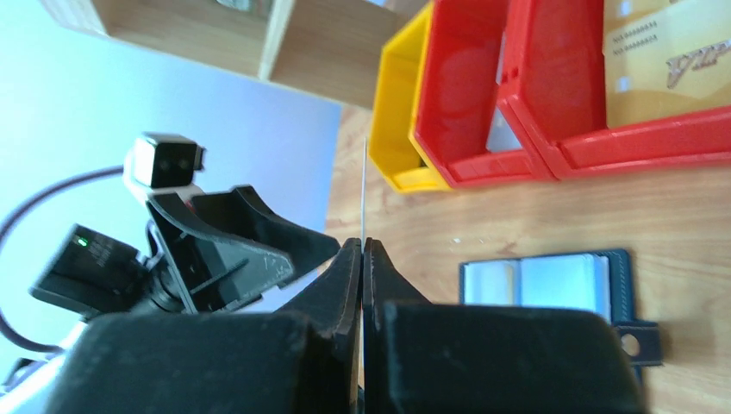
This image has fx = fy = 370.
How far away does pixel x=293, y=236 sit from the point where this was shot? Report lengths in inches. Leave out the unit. 11.9
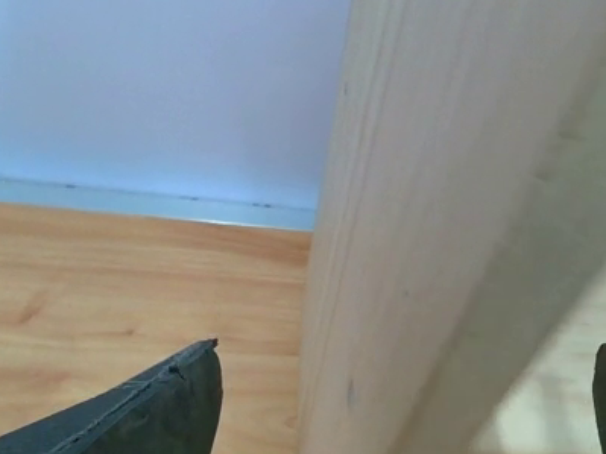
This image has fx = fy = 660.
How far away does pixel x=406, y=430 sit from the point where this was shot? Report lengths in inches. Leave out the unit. 4.5
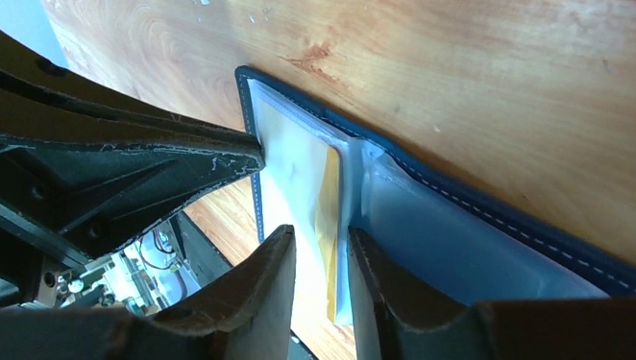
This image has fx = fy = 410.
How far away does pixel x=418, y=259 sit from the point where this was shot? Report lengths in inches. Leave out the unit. 4.9
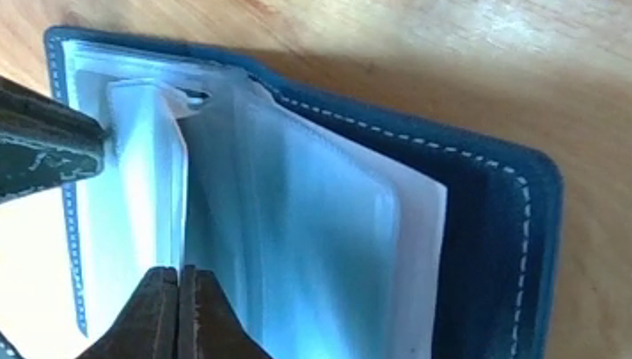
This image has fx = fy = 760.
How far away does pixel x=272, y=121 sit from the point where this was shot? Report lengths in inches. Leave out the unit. 5.9
